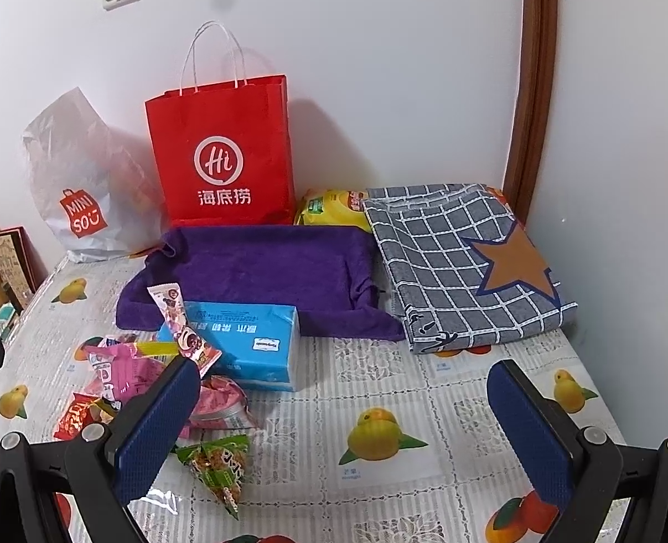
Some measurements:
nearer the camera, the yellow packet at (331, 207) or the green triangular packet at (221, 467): green triangular packet
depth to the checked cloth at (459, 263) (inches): 19.6
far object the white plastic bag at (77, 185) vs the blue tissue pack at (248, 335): white plastic bag
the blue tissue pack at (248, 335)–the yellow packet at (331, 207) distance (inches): 12.6
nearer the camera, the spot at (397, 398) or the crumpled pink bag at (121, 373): crumpled pink bag at (121, 373)
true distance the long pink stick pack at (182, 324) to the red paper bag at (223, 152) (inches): 11.7
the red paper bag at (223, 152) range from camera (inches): 19.5
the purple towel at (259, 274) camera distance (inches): 20.3
